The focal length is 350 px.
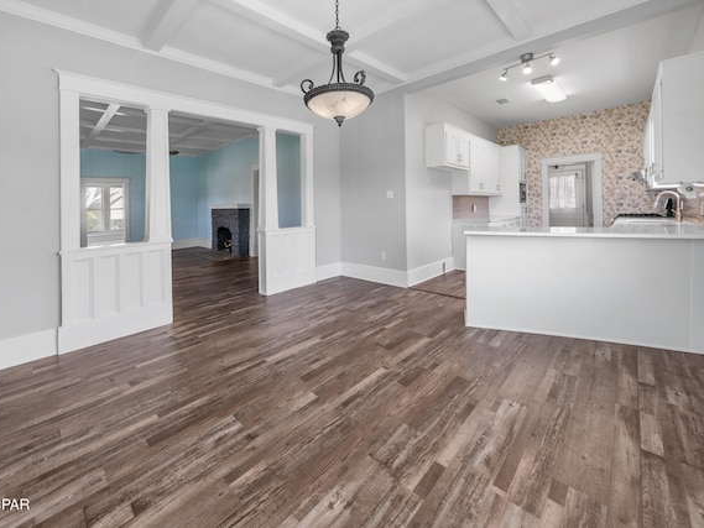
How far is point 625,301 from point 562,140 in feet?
17.3

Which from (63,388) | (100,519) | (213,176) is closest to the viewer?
(100,519)

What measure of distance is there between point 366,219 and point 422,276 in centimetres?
123

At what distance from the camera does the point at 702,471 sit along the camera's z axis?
1513 mm

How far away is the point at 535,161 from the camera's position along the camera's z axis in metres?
7.39

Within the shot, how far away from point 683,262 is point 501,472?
7.91 feet

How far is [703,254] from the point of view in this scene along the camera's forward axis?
2.68m

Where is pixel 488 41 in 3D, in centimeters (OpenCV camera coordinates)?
(143, -235, 373)

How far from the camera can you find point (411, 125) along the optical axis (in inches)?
197

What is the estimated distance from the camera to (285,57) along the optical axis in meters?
3.89

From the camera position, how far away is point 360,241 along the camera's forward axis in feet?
18.3

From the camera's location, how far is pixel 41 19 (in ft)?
8.92

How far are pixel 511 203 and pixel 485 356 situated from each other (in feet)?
17.1

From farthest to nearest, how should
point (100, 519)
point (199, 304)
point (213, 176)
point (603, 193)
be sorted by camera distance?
1. point (213, 176)
2. point (603, 193)
3. point (199, 304)
4. point (100, 519)

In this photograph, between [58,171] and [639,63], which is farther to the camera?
[639,63]

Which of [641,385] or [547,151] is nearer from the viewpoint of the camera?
[641,385]

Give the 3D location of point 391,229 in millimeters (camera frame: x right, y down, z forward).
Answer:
(572, -511, 5154)

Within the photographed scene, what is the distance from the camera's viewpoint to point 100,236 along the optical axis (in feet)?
29.8

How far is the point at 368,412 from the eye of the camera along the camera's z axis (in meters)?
1.96

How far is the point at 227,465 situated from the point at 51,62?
345cm

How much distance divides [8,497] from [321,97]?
2.78m

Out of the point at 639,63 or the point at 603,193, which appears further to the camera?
the point at 603,193

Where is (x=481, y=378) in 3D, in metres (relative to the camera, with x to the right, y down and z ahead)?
(0.85, 0.76, 2.34)
